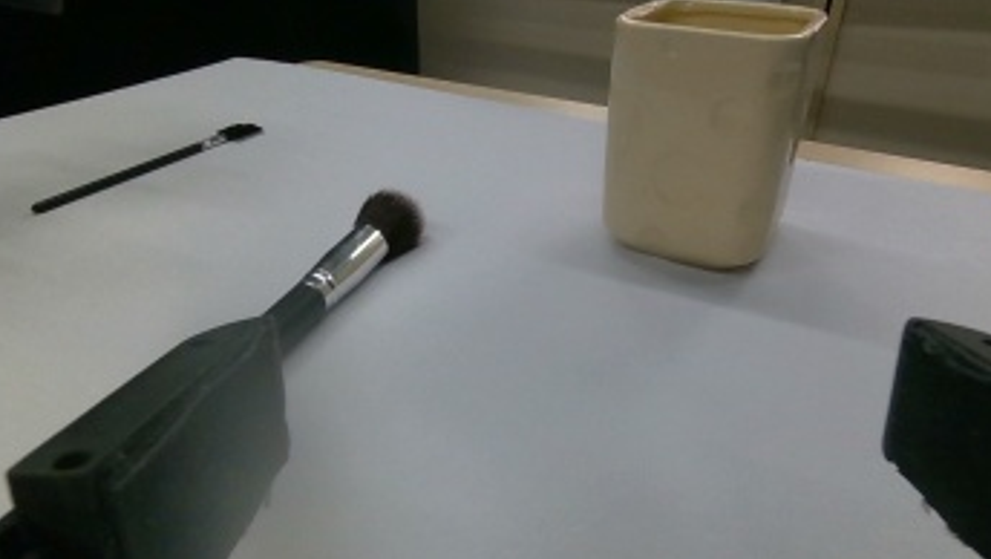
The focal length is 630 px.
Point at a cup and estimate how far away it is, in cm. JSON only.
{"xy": [707, 113], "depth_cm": 26.1}
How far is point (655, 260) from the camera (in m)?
0.31
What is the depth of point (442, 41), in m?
1.80
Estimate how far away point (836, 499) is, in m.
0.19
